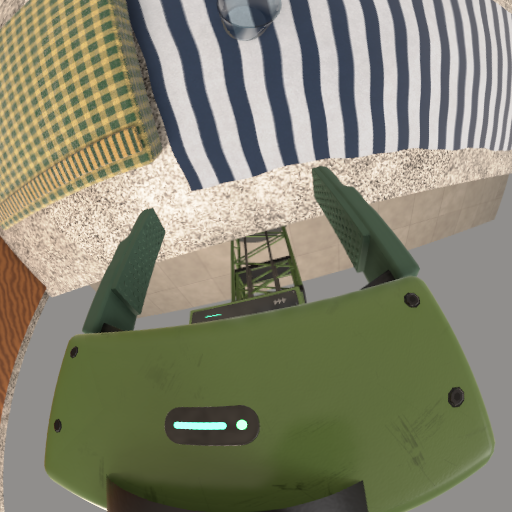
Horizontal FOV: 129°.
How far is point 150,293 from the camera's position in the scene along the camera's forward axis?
7.171ft

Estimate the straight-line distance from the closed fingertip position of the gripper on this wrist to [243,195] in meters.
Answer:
0.496

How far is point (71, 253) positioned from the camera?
685 millimetres

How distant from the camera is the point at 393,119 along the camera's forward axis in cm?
47.0

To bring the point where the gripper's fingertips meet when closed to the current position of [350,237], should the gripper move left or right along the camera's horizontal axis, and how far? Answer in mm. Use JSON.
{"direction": "right", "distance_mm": 56}

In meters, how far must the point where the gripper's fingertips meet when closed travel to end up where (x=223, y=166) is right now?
0.461

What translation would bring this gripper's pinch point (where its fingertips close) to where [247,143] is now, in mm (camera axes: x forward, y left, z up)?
(375, 6, 244)

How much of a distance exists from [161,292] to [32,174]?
6.403 feet

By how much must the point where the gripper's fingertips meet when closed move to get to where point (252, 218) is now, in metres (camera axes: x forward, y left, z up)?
(0.533, -0.004, 0.077)

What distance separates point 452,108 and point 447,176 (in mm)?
262

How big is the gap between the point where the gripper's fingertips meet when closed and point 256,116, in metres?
0.443

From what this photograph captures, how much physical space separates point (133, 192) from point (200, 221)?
222 millimetres

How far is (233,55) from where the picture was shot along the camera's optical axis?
360 mm

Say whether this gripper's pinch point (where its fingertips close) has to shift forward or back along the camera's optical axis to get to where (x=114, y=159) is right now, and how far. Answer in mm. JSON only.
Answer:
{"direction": "forward", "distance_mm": 252}

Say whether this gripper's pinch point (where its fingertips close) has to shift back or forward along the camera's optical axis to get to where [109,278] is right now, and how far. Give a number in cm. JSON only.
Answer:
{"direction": "back", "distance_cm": 5.0}

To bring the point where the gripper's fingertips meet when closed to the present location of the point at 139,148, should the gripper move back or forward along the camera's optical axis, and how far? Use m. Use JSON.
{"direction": "forward", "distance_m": 0.248}

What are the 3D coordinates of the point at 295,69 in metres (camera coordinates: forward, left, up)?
(0.391, -0.091, 0.428)

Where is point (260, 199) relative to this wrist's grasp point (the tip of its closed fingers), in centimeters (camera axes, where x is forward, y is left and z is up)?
(49.1, -2.8, 12.5)

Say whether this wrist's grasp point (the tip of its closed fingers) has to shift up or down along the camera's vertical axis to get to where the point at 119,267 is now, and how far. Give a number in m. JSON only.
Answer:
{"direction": "down", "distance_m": 0.041}

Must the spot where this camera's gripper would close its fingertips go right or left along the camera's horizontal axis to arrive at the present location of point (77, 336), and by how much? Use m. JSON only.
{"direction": "left", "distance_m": 0.043}
